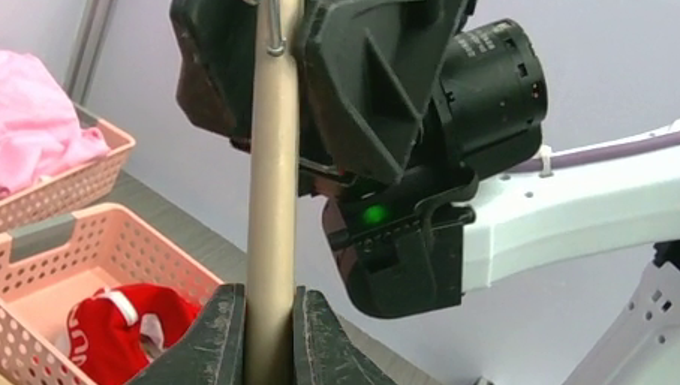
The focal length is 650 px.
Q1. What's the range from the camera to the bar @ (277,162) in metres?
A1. Approx. 0.140 metres

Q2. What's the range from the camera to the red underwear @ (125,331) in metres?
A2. Approx. 0.509 metres

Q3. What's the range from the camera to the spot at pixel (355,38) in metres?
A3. Approx. 0.173 metres

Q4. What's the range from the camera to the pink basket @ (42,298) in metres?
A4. Approx. 0.623 metres

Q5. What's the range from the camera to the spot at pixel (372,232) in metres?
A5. Approx. 0.331 metres

